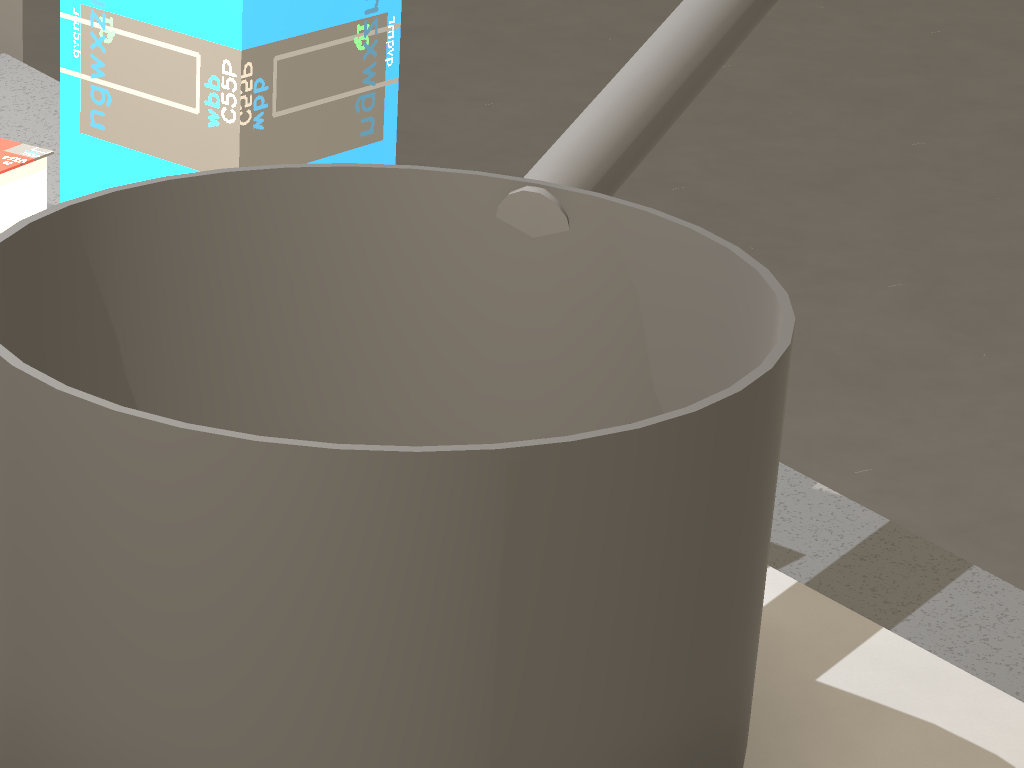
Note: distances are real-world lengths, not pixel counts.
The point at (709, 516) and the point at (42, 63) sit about 3084 mm from each other.
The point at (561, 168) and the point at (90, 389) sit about 139 mm from each other.
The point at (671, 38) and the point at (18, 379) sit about 285 mm from each other.
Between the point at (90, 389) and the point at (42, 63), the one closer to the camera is the point at (90, 389).
